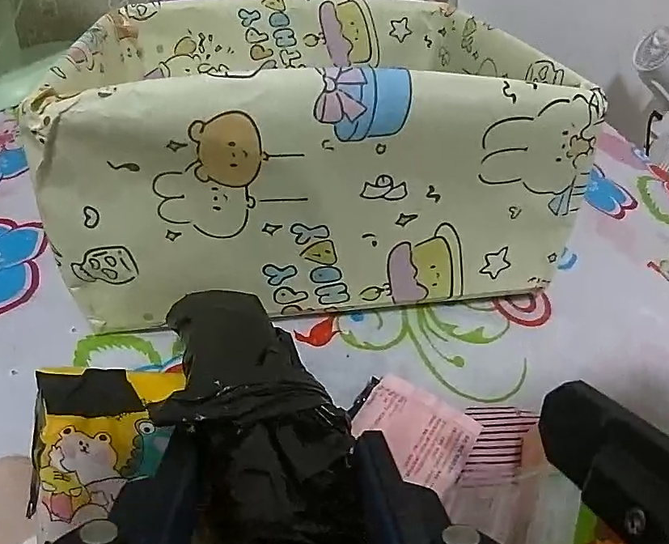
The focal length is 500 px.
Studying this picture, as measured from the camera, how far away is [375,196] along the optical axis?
15.5 cm

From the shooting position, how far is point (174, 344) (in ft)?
0.59

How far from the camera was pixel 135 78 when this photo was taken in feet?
0.78

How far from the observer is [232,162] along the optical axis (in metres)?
0.14

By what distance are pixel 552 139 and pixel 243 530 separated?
14.9cm

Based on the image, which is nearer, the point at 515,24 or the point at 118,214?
the point at 118,214

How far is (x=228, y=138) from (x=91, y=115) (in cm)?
3.8

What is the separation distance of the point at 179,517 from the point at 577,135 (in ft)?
0.54

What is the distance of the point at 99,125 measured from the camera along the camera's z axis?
11.8 centimetres

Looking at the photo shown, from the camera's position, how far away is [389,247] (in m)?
0.17

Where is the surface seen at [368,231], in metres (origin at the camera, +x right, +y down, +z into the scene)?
(0.011, -0.013, 0.164)

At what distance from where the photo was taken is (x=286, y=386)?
12.0 cm

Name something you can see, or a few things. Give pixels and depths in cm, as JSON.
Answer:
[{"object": "pale yellow cartoon-print box", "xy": [310, 184], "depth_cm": 14.5}, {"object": "yellow snack packet", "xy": [91, 443], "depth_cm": 11.2}, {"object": "crumpled black plastic bag", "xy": [269, 435], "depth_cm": 10.7}, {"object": "pink packet", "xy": [431, 435], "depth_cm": 15.1}]

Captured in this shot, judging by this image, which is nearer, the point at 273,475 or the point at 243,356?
the point at 273,475

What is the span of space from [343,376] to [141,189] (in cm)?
9.3

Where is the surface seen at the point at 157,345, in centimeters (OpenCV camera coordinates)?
(-6.7, 2.7, 17.9)

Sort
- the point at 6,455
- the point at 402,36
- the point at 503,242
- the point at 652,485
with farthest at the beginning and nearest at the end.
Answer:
1. the point at 402,36
2. the point at 503,242
3. the point at 6,455
4. the point at 652,485

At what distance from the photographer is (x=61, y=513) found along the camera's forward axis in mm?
92
